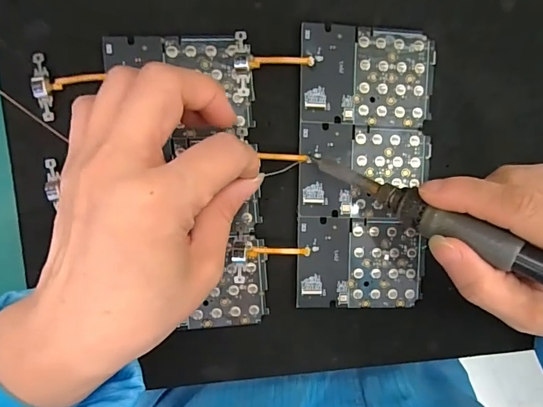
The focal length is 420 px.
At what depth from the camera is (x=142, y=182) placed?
15.9 centimetres

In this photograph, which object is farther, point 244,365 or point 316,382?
point 316,382

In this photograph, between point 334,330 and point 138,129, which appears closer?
point 138,129

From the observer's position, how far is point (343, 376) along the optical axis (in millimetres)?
295

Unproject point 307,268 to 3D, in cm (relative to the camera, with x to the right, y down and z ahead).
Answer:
(2.2, 4.1, 25.3)

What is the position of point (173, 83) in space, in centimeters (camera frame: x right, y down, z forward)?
(-3.7, -4.5, 17.4)

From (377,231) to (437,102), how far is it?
8.6 cm

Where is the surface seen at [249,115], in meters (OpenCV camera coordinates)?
(-0.012, -0.050, 0.255)

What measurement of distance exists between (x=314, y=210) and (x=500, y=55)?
0.151 meters

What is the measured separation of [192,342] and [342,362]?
0.095 m

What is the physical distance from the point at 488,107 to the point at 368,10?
95mm

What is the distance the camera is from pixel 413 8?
0.257 metres

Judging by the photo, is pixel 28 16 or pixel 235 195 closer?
pixel 235 195

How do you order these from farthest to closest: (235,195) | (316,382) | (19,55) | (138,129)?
(316,382), (19,55), (235,195), (138,129)

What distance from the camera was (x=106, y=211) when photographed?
0.163 meters

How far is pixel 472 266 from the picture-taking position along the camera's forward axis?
17.4cm

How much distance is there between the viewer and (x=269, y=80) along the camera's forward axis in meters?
0.255

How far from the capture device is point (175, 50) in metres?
0.253

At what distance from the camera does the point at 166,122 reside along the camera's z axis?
6.93 inches

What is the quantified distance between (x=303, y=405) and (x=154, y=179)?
0.187m

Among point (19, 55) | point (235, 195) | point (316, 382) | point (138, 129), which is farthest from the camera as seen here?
point (316, 382)

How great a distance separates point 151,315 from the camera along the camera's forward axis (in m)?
0.172

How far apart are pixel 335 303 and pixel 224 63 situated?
15.5 cm
